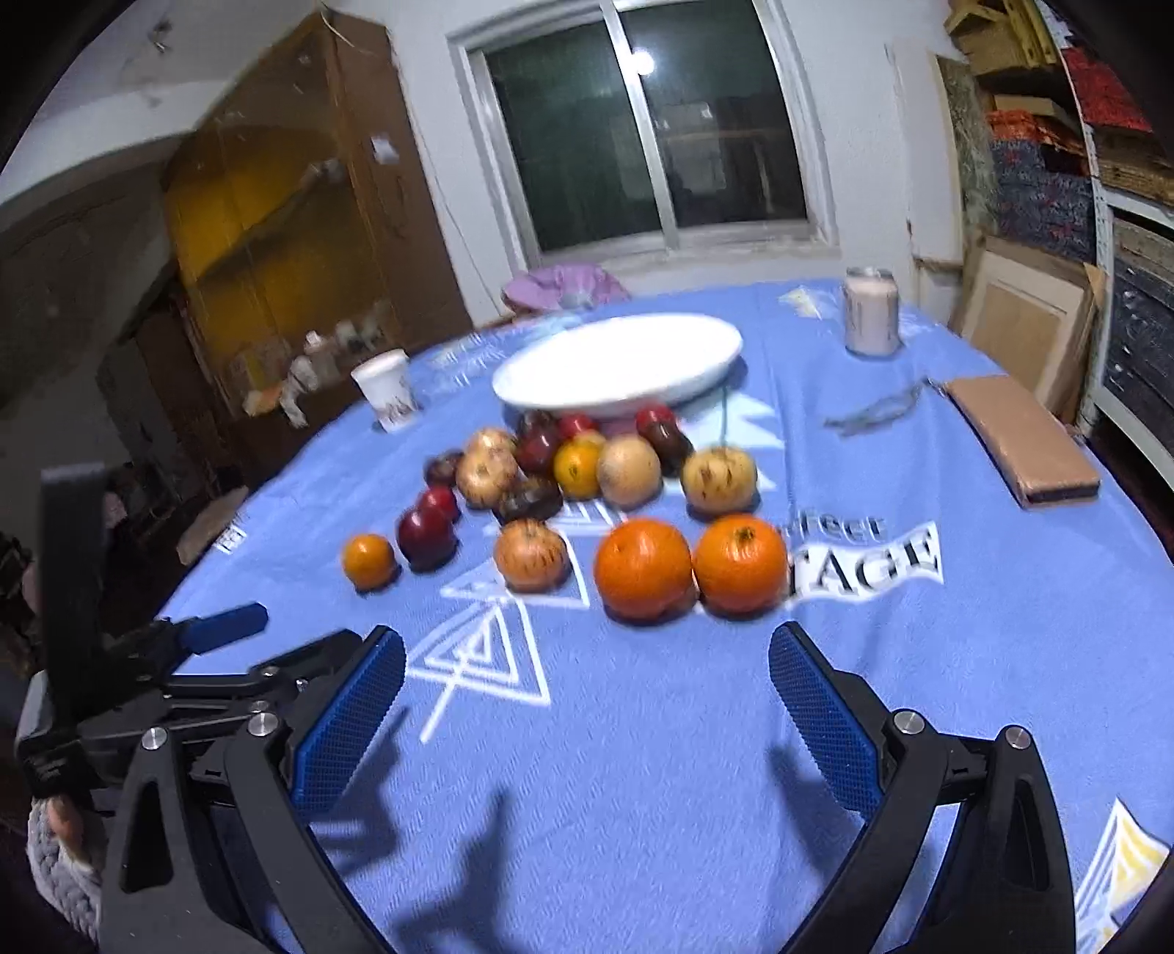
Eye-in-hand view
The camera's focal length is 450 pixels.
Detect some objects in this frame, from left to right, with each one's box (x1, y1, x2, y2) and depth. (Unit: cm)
orange fruit: [341, 534, 397, 591]; 26.4 cm
white paper cup: [351, 349, 419, 432]; 48.5 cm
brown onion: [456, 449, 519, 509]; 31.6 cm
brown onion: [466, 427, 517, 456]; 34.8 cm
white oval plate: [492, 313, 743, 418]; 48.6 cm
brown onion: [494, 520, 569, 593]; 23.1 cm
orange fruit: [553, 438, 601, 500]; 29.0 cm
orange fruit: [594, 518, 695, 621]; 19.5 cm
orange fruit: [693, 514, 788, 615]; 18.5 cm

